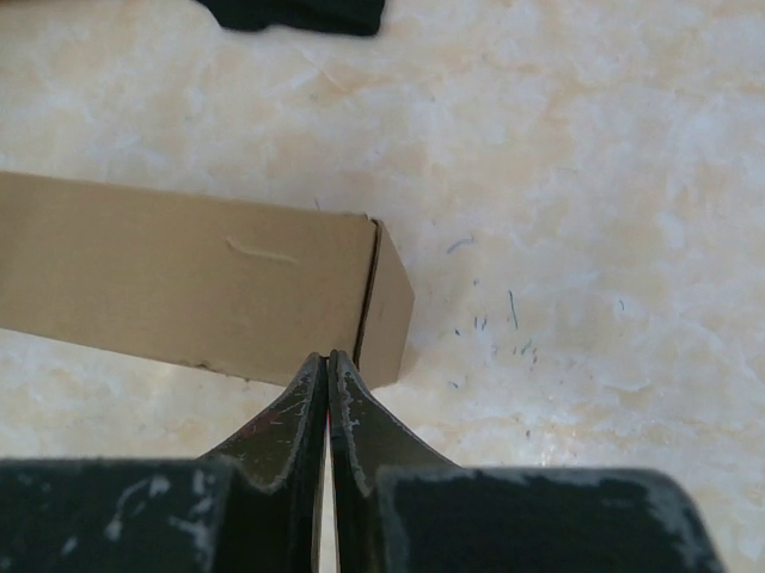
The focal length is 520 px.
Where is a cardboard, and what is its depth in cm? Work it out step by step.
Position in the image: (209, 283)
Edge pixels: (108, 348), (128, 188)
Apparent size = √((128 − 108)² + (348 − 188)²) = 161 px
Physical size ≈ 5.8 cm
Distance from the camera = focal length × physical size / apparent size = 520 × 5.8 / 161 = 18.7 cm
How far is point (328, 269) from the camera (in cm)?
17.1
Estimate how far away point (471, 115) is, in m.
0.360
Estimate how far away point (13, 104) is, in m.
0.433
